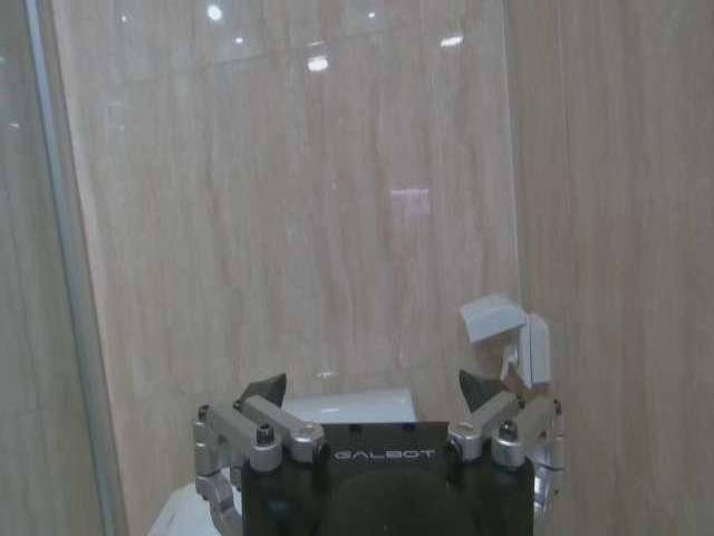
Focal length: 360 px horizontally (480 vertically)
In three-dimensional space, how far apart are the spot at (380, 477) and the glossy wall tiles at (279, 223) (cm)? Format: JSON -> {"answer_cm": 75.6}
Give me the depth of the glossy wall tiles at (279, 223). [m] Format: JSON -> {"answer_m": 0.846}
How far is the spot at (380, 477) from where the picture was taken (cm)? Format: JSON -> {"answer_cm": 13.0}
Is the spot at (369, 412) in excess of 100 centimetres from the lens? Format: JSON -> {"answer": false}
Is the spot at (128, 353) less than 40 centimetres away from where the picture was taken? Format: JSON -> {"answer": false}
